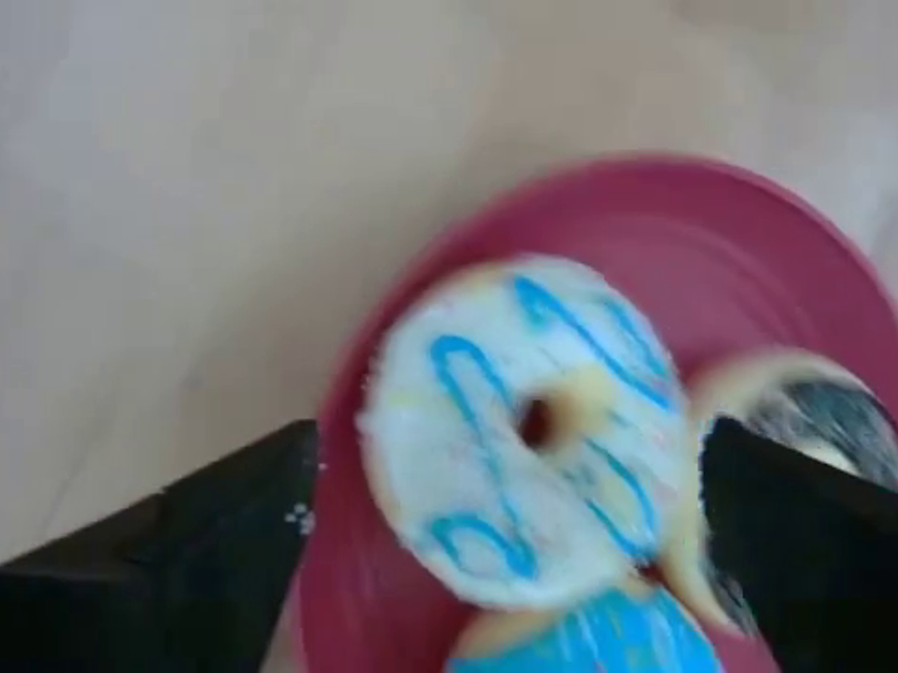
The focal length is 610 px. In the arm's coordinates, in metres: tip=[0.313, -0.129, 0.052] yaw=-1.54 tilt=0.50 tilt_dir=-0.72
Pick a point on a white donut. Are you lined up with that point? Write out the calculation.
White donut: at (532, 458)
Going straight down, the gripper lands at: (447, 433)
Offset right in the picture ≈ 0.020 m
Offset up in the picture ≈ -0.007 m
Picture right, in the arm's axes = (cos(yaw), sin(yaw)) = (cos(-1.54), sin(-1.54)) = (0.031, -1.000)
Picture up, in the arm's axes = (-sin(yaw), cos(yaw)) = (1.000, 0.031)
Move = offset right · picture right + offset up · picture up = 0.020 · (0.031, -1.000) + (-0.007) · (1.000, 0.031) = (-0.006, -0.020) m
Goal = tip + move = (0.313, -0.129) + (-0.006, -0.020) = (0.307, -0.149) m
Length of the move = √((-0.006)² + (-0.020)²) = 0.021 m
Lined up (within 0.02 m)? 0.021 ≥ 0.02, so no
